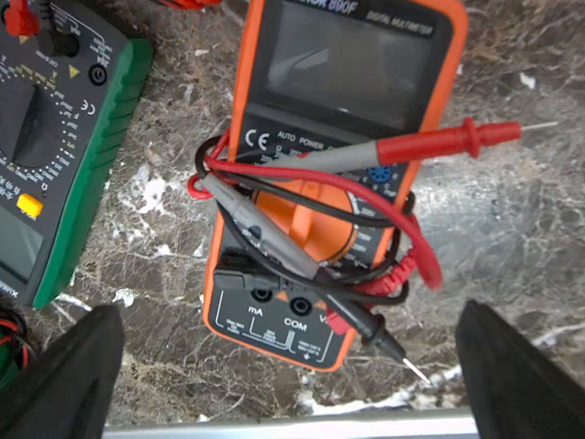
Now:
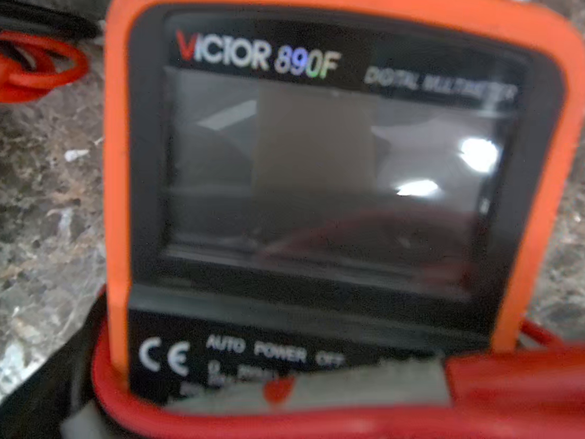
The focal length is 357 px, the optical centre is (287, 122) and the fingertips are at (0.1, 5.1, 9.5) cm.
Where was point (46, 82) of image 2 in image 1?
[205, 1]
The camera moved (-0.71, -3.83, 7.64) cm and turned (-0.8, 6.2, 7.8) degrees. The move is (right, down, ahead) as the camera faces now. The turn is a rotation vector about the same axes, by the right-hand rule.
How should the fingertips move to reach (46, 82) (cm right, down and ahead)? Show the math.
Match in image 1: (205, 1)
Lens distortion: small
With the camera's turn undone = (205, 1) rotated by (0.8, -6.2, -7.8) degrees = (146, 7)
Shift in x = 146 - 46 = 100 px
Pixels from centre = 146 - 287 = -141 px
Depth = (focal length * move right - pixels from centre * move ahead) / shift = (357 * (-0.71) - (-141) * 7.64) / 100 = (-253.47 - (-1077.24)) / 100 = 823.77 / 100 = 8.2 cm
Right of the camera = (x - centre x) * depth / focal length = (46 - 287) * 8.2 / 357 = -5.5 cm
Down from the camera = (y - centre y) * depth / focal length = (82 - 122) * 8.2 / 357 = -0.9 cm
From the fingertips = (right, down, depth) - fingertips = (-5.5, -0.9, 8.2) - (0.1, 5.1, 9.5) = (-5.6, -6.0, -1.3) cm
Between the fingers? no
